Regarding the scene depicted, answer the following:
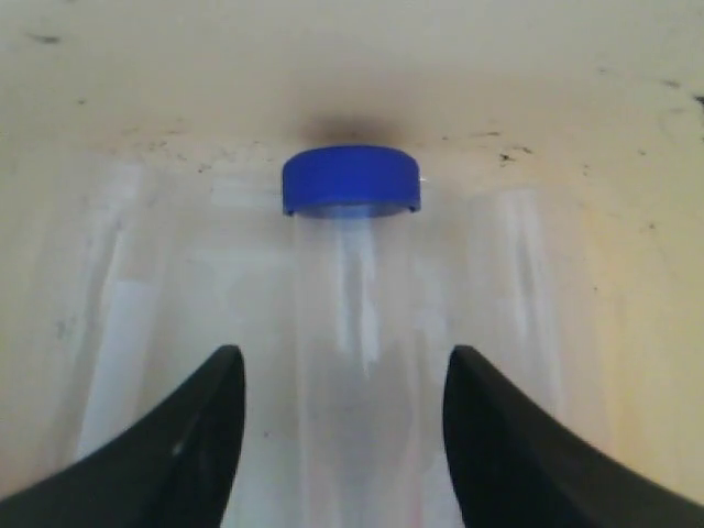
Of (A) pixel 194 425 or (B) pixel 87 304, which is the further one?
(B) pixel 87 304

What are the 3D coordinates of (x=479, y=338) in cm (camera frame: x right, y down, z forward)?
(3.7, 2.8, 15.7)

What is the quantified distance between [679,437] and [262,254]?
0.430 feet

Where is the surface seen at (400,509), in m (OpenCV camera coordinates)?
(0.014, 0.075, 0.151)

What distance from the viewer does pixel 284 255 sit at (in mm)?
157

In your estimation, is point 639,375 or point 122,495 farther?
point 639,375

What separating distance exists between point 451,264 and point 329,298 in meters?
0.037

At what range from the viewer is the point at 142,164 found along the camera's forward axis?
0.520 feet

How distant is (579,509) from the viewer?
6.3 cm

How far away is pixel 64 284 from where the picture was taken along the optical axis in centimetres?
15.2

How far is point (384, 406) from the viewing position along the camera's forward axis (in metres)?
0.154

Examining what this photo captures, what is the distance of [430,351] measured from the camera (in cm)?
15.6

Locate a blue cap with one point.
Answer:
[351,183]

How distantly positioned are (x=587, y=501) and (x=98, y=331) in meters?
0.131

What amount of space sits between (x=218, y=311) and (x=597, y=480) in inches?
4.31

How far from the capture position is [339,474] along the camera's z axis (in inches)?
5.96

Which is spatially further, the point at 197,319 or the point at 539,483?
the point at 197,319

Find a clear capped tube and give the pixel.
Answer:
(353, 319)

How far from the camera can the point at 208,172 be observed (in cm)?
15.9
